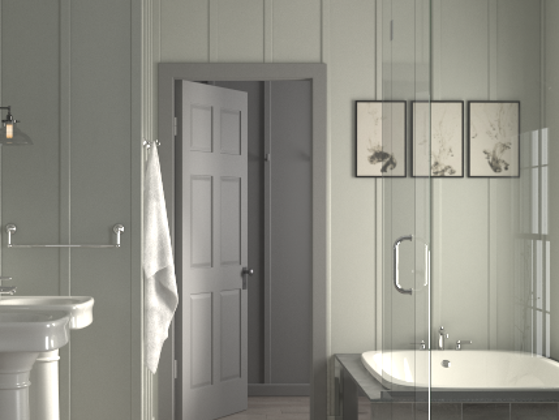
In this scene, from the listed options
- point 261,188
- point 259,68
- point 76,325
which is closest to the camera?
point 76,325

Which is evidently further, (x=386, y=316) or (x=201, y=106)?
(x=201, y=106)

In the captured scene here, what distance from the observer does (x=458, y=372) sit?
4.04m

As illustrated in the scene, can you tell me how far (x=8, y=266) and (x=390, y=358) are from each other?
205cm

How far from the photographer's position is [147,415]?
6358 millimetres

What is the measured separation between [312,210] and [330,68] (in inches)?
33.8

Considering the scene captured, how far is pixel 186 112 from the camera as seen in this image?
6.95 m

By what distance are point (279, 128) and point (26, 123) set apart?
2726mm

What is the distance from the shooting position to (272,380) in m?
8.20

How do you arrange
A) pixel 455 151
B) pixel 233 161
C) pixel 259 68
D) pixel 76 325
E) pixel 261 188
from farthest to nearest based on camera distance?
1. pixel 261 188
2. pixel 233 161
3. pixel 259 68
4. pixel 76 325
5. pixel 455 151

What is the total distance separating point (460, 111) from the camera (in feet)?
13.3

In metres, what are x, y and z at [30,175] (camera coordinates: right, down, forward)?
(-1.26, -0.18, 5.81)

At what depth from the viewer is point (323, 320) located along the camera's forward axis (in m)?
6.88

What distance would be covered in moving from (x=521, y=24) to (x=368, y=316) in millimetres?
3154

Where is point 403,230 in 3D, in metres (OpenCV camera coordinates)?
(0.49, 0.08, 4.62)

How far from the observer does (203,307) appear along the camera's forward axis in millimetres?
7123

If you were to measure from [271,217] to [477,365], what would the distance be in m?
4.26

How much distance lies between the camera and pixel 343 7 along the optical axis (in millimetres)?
6915

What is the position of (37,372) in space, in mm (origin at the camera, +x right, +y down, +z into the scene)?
(-1103, 737, 5200)

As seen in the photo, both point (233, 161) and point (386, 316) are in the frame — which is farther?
point (233, 161)

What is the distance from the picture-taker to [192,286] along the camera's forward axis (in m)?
7.00

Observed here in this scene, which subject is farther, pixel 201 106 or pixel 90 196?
pixel 201 106

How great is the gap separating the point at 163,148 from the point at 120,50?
111 centimetres
